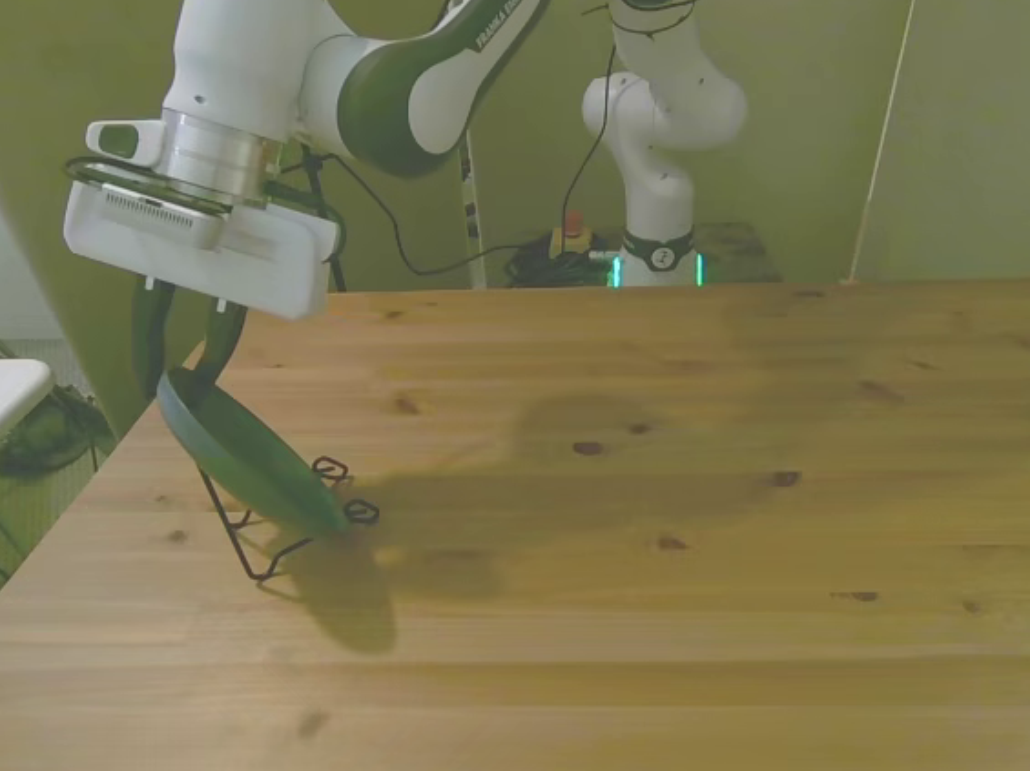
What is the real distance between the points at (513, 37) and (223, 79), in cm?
23.0
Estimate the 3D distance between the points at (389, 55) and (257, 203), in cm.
14.6
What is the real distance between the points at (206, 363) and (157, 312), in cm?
5.7
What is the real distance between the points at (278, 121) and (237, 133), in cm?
3.5
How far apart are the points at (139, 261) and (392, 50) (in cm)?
24.9
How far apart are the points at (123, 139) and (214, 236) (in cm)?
8.8
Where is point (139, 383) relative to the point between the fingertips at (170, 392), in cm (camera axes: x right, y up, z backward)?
-1.9, 0.8, 1.0
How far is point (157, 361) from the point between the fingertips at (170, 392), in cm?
2.9
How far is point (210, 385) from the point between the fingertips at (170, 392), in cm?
3.5
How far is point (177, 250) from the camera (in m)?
0.54
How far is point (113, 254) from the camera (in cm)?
54.0
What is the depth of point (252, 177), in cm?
51.9
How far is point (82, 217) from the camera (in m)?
0.54
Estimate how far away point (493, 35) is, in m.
0.56
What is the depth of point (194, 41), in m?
0.48
